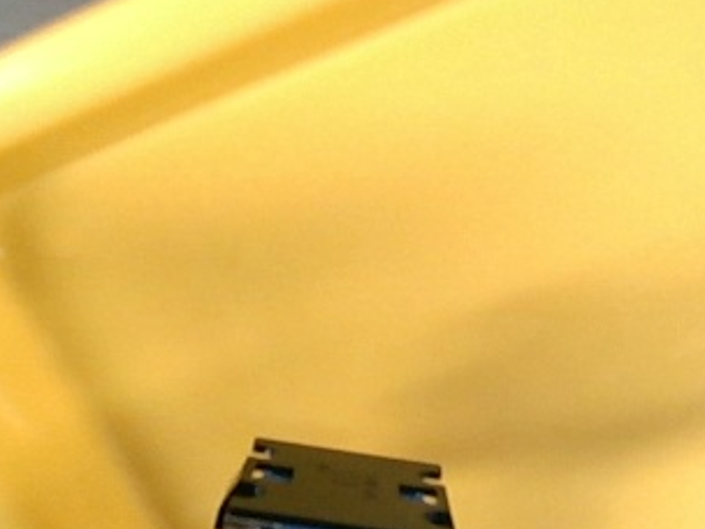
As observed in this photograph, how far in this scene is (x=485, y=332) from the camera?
194 mm

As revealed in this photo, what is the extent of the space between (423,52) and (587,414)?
8.8cm

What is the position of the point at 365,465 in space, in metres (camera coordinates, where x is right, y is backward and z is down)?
(0.002, -0.151, 0.034)

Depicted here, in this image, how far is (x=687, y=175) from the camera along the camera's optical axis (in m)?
0.180

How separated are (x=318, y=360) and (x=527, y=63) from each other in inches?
3.03

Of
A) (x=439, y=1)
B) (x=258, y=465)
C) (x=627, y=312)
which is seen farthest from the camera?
(x=627, y=312)

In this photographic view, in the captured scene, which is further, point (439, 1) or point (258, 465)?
point (439, 1)

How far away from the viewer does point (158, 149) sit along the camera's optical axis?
0.184 meters

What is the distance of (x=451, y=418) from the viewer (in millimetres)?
202

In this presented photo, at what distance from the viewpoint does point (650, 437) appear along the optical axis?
0.660 ft

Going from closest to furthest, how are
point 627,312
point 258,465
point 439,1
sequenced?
point 258,465, point 439,1, point 627,312

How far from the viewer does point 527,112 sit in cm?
17.8

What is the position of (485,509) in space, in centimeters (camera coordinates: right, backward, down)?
(3.1, -21.0, 5.8)

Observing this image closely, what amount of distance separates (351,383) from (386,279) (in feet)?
0.086

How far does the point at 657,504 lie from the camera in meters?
0.207

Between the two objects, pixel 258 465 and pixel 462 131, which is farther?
pixel 462 131

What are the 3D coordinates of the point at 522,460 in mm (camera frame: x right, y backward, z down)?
(39, -205, 45)

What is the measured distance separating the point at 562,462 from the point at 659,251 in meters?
0.054

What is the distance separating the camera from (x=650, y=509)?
0.681ft

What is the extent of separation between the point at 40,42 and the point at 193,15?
0.027 metres

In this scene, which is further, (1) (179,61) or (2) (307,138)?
(2) (307,138)

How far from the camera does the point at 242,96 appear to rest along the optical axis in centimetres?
18.0

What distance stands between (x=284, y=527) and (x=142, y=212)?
0.278 feet
